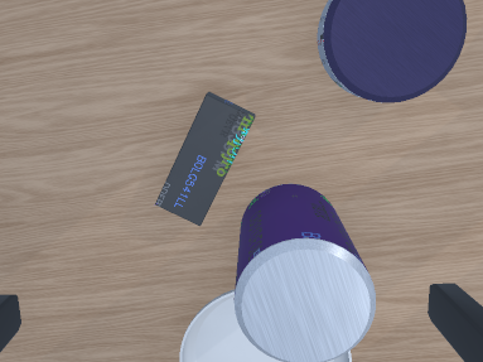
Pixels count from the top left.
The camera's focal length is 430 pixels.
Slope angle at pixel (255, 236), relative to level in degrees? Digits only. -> 90
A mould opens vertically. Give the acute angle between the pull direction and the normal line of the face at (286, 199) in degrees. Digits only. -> 90
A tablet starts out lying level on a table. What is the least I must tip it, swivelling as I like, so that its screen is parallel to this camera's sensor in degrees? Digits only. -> 16
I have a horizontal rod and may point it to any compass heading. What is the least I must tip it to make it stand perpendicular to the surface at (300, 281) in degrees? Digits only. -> 90
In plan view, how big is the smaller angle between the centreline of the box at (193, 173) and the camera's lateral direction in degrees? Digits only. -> 64
